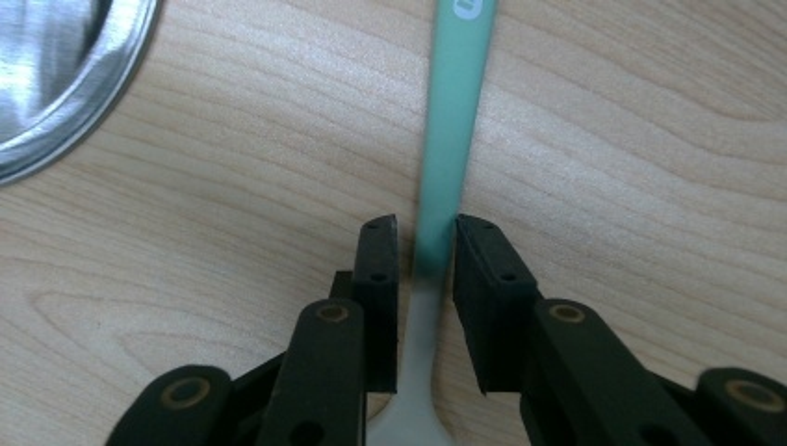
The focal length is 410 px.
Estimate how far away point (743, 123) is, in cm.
10.6
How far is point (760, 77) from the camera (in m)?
0.105
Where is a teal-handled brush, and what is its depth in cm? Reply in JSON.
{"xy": [405, 424], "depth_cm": 10.6}
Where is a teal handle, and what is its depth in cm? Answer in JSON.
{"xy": [446, 160], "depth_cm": 10.4}
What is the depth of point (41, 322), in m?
0.118
